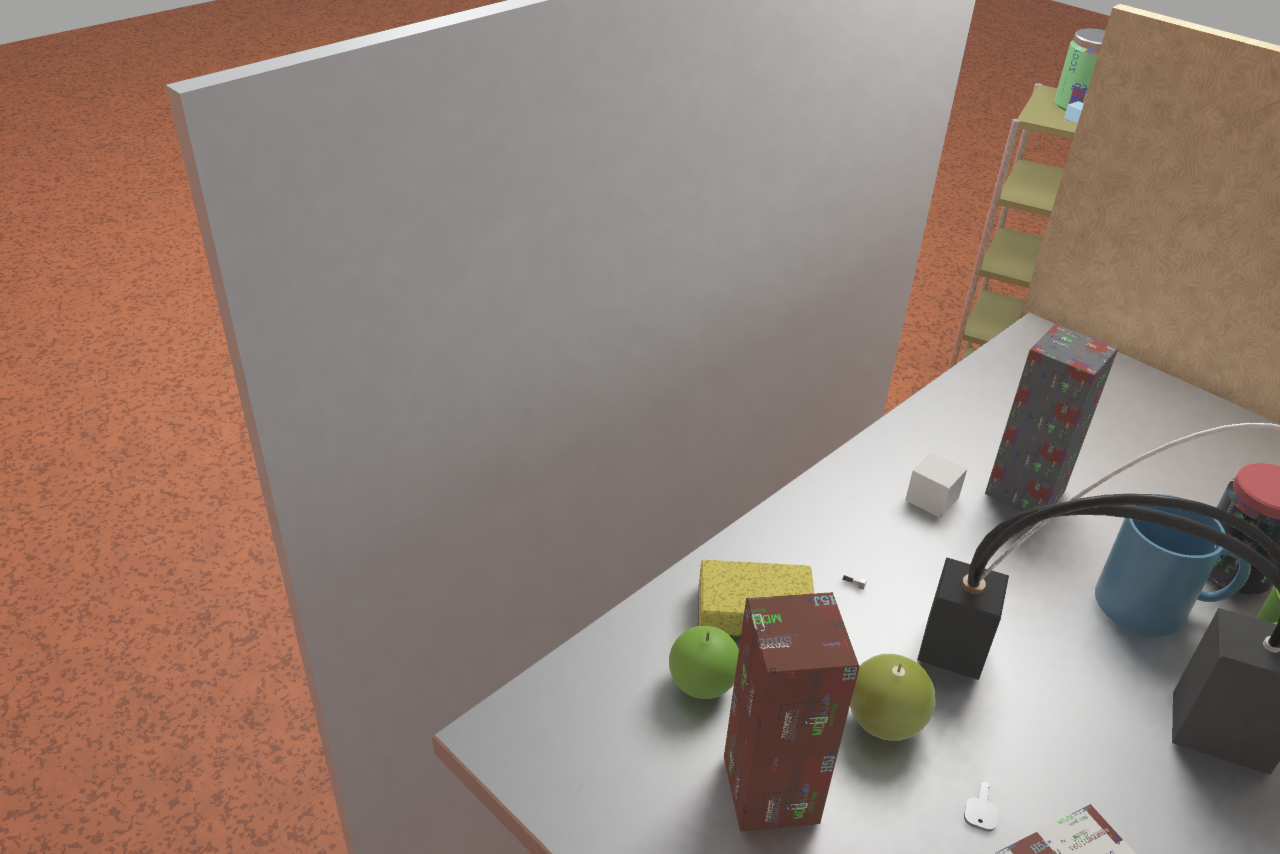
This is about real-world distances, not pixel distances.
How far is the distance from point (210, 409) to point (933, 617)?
76.58 inches

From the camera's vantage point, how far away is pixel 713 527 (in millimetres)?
1582

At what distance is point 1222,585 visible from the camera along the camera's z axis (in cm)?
111.2

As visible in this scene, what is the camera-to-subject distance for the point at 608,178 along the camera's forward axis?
1.069 m

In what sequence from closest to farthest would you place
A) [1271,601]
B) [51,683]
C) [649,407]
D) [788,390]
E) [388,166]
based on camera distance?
1. [388,166]
2. [1271,601]
3. [649,407]
4. [788,390]
5. [51,683]

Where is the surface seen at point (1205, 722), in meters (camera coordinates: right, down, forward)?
(0.487, 0.255, 0.936)

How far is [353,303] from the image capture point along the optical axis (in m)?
0.913

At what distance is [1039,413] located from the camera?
3.699 feet

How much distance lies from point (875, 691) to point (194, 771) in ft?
4.146

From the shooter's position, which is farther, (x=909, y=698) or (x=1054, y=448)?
(x=1054, y=448)

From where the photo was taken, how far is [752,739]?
81.6cm

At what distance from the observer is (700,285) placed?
126.9 centimetres

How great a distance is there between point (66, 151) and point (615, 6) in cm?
315.1

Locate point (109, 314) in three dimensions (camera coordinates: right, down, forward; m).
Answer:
(-1.347, -0.286, 2.759)

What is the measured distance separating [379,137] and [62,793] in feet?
4.441

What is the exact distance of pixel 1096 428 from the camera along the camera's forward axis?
1.325 m

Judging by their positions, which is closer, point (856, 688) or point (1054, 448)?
point (856, 688)
